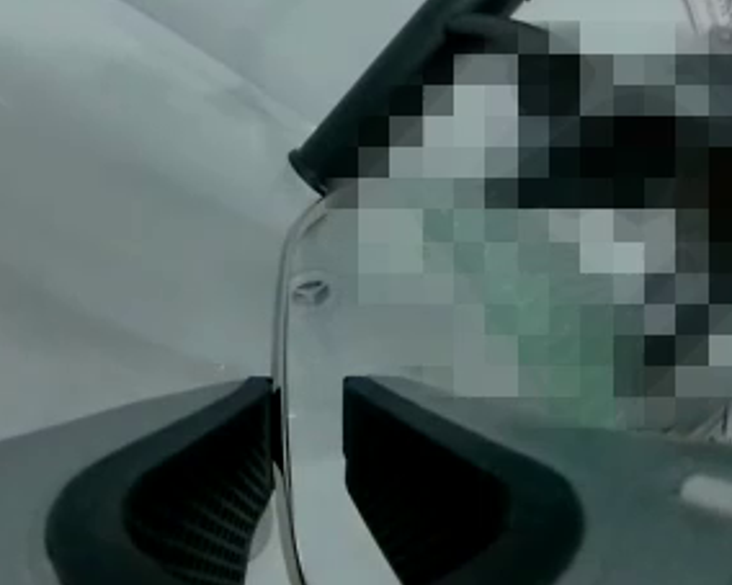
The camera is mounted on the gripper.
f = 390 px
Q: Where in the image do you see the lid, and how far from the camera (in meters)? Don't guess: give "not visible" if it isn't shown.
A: (302, 310), 0.191 m
